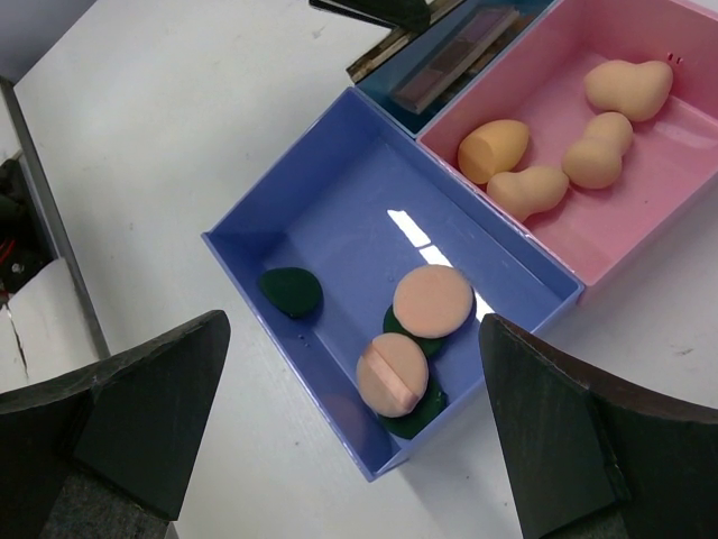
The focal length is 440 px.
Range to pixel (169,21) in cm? 56.6 cm
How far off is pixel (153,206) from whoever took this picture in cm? 48.5 cm
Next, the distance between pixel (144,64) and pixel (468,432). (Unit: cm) 57.8 cm
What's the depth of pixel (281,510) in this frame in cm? 34.4 cm
